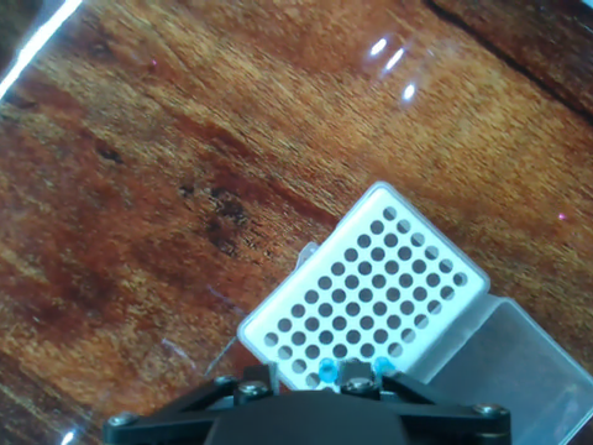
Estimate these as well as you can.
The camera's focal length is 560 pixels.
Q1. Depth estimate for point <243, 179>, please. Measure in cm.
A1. 36.8 centimetres.

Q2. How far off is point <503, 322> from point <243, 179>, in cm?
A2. 19.0 centimetres.

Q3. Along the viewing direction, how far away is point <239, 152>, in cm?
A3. 37.0 centimetres.

